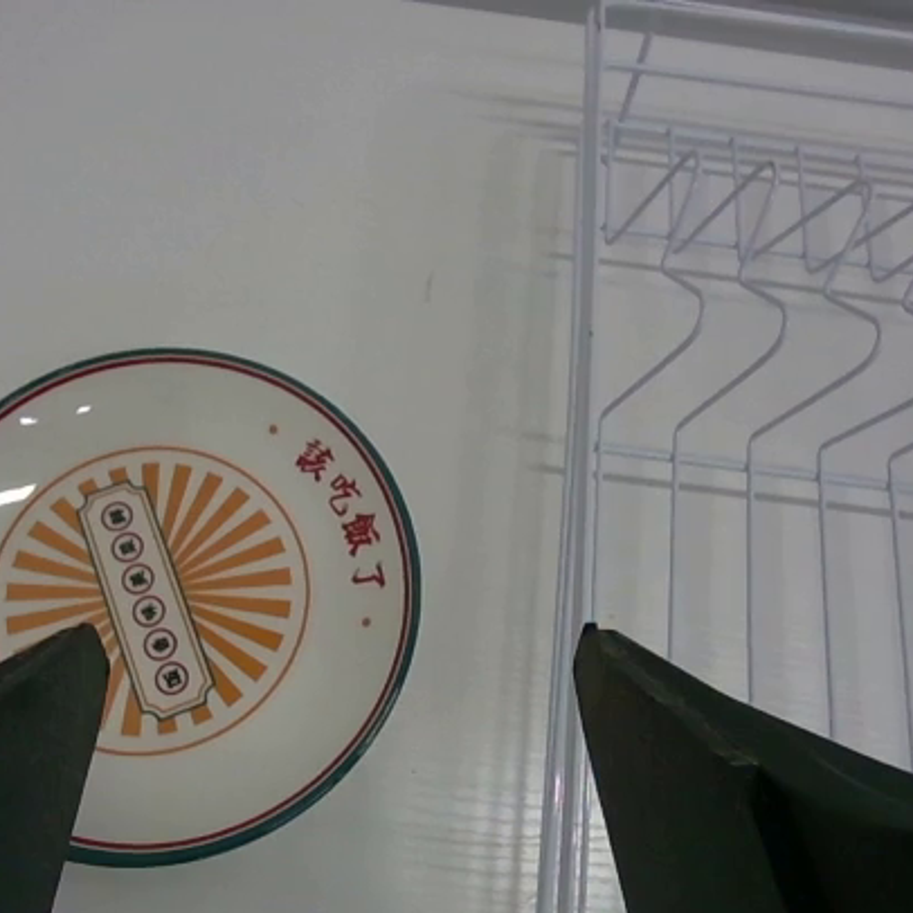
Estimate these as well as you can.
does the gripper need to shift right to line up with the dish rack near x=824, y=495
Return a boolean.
true
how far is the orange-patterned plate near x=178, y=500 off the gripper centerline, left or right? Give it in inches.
left by 2.8 in
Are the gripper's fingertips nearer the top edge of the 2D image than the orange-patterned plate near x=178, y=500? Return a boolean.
false
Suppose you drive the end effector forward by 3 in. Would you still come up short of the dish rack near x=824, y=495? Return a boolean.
true
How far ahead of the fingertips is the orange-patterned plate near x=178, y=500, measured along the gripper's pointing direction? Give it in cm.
~16.2 cm
